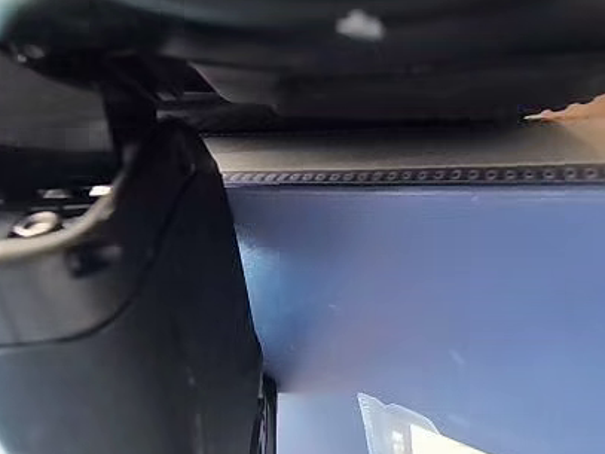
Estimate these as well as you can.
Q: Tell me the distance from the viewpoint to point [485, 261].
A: 2.6 inches
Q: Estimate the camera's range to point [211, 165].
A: 2.8 inches
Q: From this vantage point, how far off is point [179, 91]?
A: 2.5 inches
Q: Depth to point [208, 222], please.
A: 2.7 inches
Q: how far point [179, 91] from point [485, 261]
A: 2.0 inches
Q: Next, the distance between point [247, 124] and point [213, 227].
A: 1.1 inches
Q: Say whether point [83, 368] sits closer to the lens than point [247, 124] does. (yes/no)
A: Yes
